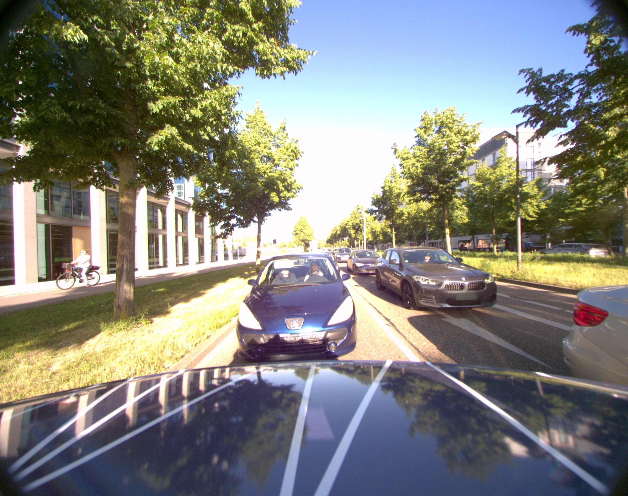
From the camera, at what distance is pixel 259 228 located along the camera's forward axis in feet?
47.9

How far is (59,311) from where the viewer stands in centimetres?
641

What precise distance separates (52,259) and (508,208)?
3744 cm

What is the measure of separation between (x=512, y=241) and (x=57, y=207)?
72108 mm

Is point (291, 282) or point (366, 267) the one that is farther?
point (366, 267)

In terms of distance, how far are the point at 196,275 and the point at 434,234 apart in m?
62.3

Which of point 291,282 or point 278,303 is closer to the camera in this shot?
point 278,303

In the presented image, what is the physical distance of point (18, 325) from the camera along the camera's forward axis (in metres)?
5.32

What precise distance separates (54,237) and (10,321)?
39.0 ft

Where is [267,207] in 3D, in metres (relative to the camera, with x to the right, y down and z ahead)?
(-3.10, -2.80, 14.34)

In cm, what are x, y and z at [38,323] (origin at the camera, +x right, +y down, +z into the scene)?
(-669, 177, 533)

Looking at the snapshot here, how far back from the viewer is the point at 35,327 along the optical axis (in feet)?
16.5

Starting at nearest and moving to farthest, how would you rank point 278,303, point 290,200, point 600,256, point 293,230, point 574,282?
point 278,303, point 574,282, point 290,200, point 600,256, point 293,230

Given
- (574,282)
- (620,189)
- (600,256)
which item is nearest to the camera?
(574,282)

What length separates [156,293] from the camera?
8.52 meters

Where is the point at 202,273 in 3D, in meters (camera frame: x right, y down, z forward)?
(-8.81, 1.80, 17.18)

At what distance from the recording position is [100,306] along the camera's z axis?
22.6 feet

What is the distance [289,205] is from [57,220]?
47.9 ft

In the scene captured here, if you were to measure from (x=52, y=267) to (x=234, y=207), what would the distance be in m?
12.3

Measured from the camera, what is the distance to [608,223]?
22.8m

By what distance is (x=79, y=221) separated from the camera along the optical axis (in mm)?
15350

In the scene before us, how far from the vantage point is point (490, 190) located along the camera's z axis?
22608 mm

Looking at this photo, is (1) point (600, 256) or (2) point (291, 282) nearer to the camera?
(2) point (291, 282)
